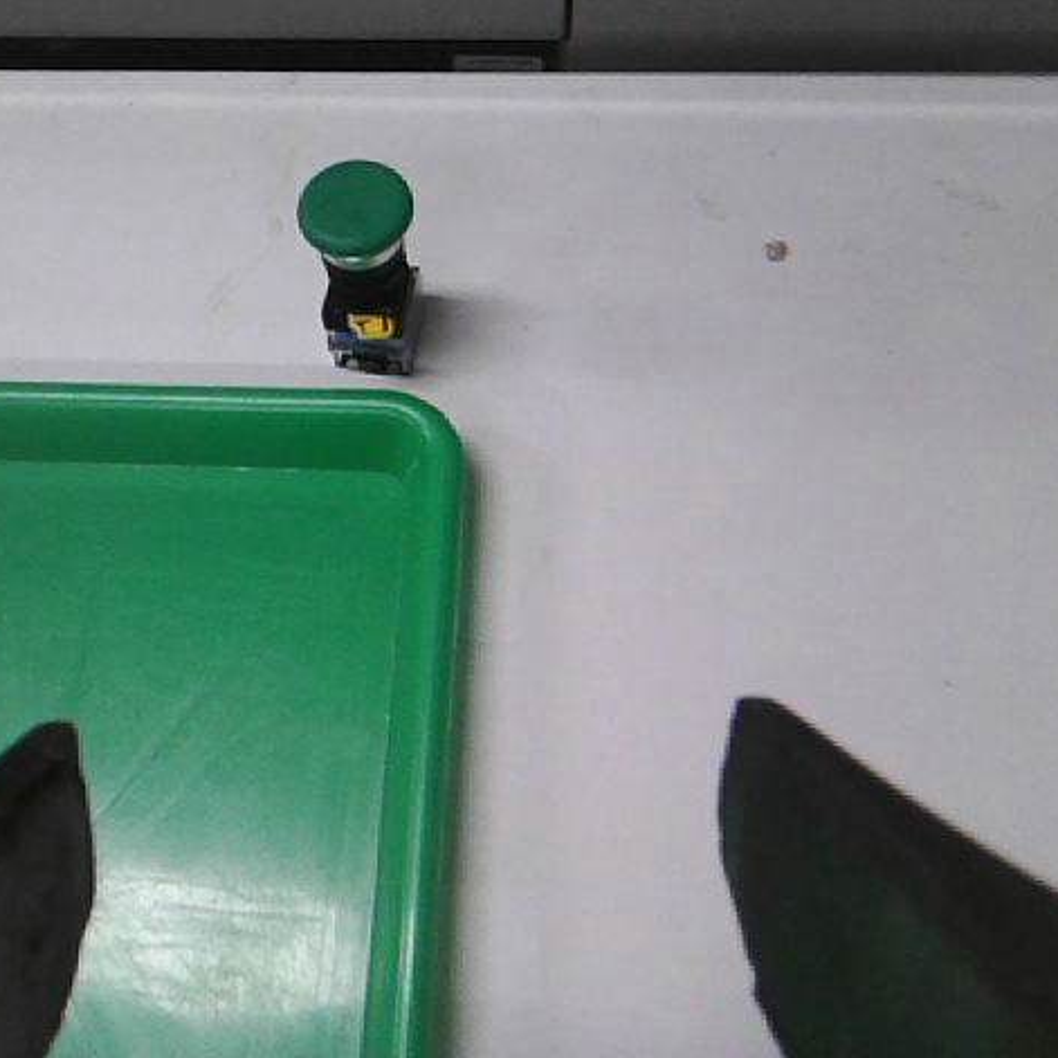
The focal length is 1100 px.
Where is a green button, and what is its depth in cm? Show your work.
Pixel: (353, 210)
Edge pixels: (299, 208), (412, 208)
Apparent size = 412 − 299 = 113 px
Real size ≈ 3.6 cm
Distance from the camera = focal length × real size ÷ apparent size = 1100 × 3.6 ÷ 113 = 35.0 cm
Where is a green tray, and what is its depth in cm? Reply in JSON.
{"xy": [205, 576], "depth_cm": 38.8}
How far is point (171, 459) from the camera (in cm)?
40.6
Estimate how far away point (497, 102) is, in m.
0.476
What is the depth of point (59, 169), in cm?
48.0
